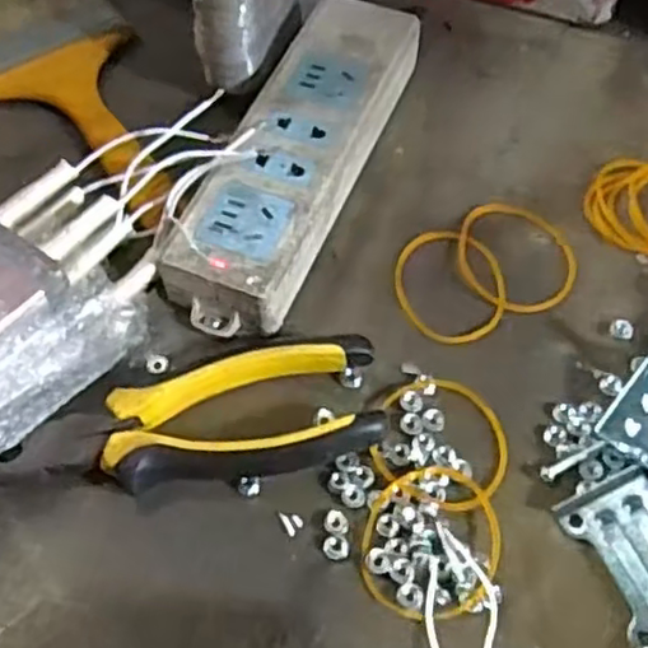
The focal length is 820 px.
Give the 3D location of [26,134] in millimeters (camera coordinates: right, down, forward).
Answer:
(-149, -95, 404)

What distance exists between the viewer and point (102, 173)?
34.5 cm

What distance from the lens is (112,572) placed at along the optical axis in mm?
293

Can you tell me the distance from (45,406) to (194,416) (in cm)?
5.7

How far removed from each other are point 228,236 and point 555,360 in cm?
14.6

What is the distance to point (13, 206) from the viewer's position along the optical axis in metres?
0.319

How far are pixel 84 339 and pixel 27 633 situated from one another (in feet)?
0.351

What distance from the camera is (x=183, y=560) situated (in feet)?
0.981

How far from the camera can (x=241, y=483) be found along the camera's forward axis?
1.027 feet

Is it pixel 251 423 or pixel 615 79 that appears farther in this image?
pixel 615 79

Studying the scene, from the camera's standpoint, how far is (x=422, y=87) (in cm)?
42.2

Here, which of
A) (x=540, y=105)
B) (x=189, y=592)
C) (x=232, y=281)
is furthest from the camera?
(x=540, y=105)

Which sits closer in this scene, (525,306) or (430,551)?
(430,551)

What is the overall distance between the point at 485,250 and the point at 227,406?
0.138 metres

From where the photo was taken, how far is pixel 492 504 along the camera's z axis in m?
0.312

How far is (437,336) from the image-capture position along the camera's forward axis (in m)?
0.352

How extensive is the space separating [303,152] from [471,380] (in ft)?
0.402

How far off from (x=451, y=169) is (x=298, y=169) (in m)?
0.082

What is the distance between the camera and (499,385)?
0.341 m

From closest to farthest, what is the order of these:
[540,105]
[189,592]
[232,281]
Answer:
[189,592], [232,281], [540,105]

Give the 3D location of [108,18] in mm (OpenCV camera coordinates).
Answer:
(-114, -162, 432)

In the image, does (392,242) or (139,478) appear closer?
(139,478)

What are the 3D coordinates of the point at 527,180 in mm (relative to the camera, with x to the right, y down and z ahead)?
(97, -68, 392)
